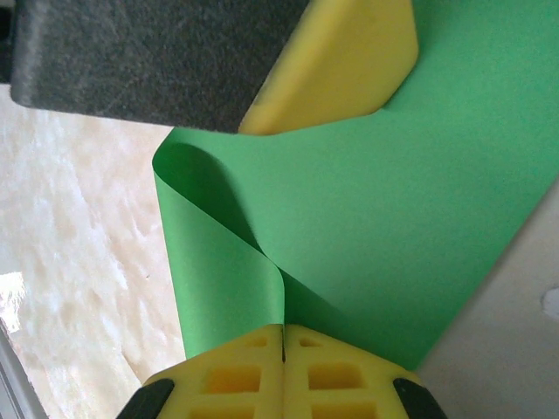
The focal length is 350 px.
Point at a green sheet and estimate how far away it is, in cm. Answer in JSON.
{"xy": [355, 230], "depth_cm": 8.4}
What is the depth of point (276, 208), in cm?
9.6
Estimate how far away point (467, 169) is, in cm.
7.0
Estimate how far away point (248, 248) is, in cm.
10.1
